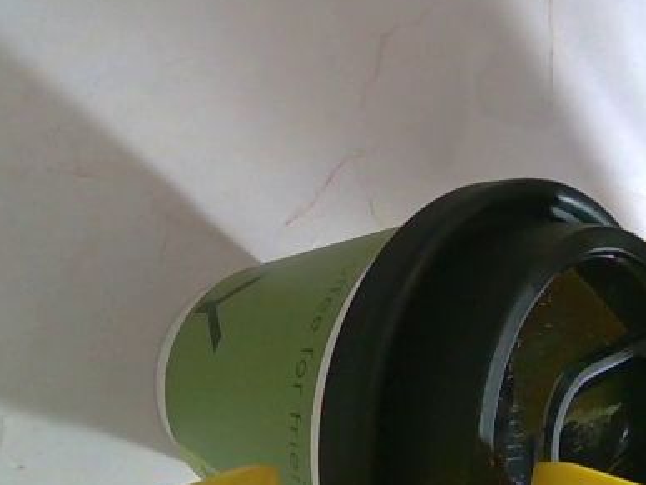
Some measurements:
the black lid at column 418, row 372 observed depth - 9 centimetres
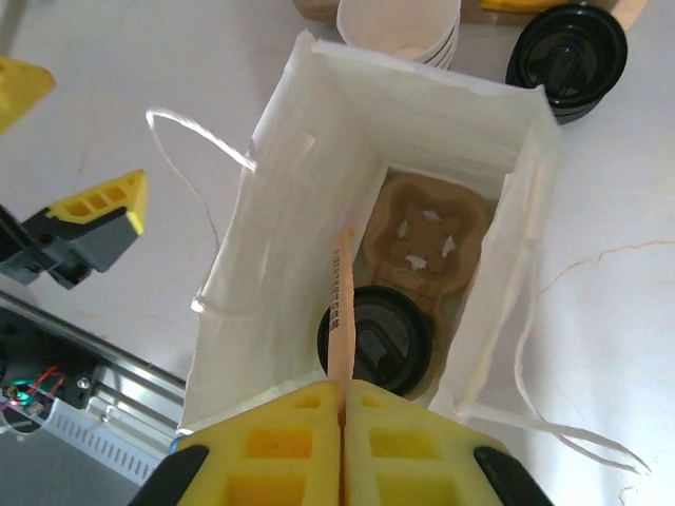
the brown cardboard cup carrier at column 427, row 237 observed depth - 43 centimetres
